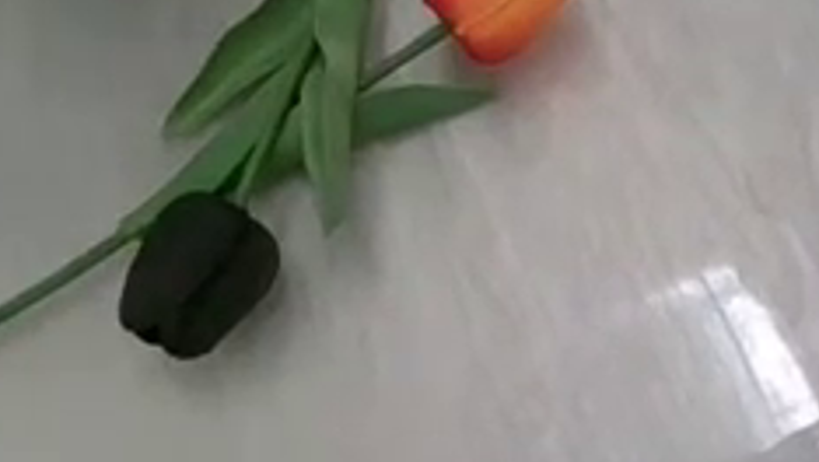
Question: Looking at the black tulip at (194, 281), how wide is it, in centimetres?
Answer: 3.2 centimetres.

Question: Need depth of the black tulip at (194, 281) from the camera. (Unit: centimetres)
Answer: 29.2 centimetres.

